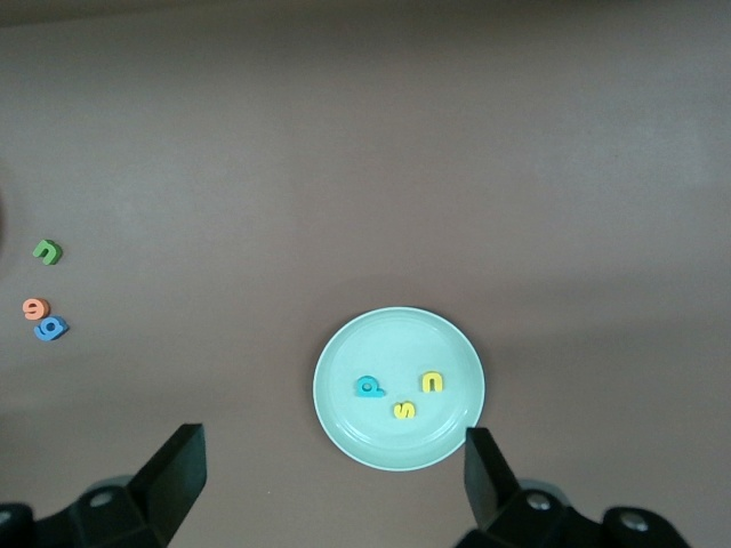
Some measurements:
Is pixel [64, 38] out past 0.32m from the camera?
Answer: yes
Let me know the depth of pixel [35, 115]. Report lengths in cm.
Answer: 51.0cm
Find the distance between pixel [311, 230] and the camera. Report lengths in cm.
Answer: 51.7cm
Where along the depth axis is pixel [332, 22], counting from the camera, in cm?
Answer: 49.3cm
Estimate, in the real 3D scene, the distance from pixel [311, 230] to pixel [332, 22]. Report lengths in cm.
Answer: 23.4cm
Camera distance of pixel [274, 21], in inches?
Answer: 19.4in
